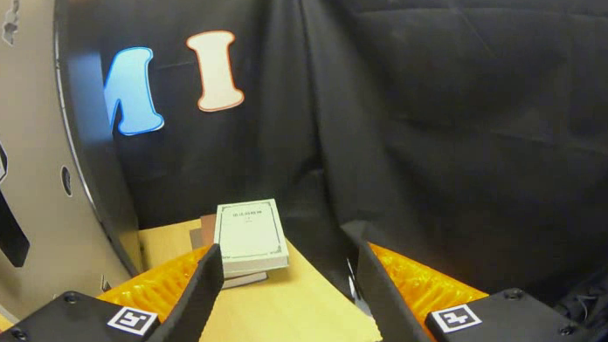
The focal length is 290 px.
real distance the spot at pixel (156, 210) to the spot at pixel (511, 83) - 49.7 cm
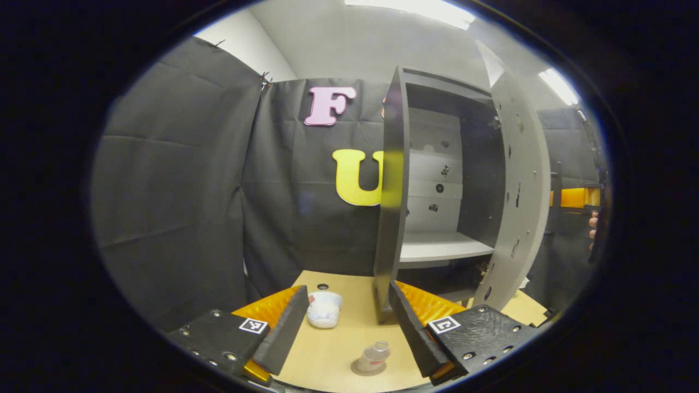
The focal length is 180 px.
real distance the spot at pixel (457, 104) to the spot at pixel (387, 173) - 43.8 cm
